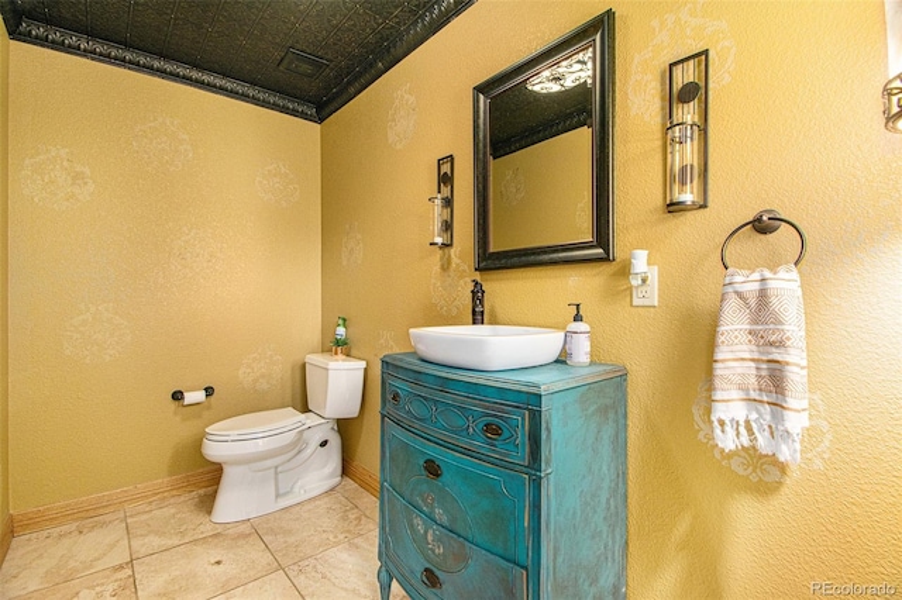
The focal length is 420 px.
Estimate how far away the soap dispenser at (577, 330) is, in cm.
127.2
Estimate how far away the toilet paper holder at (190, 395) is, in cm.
242.4
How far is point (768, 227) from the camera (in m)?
1.010
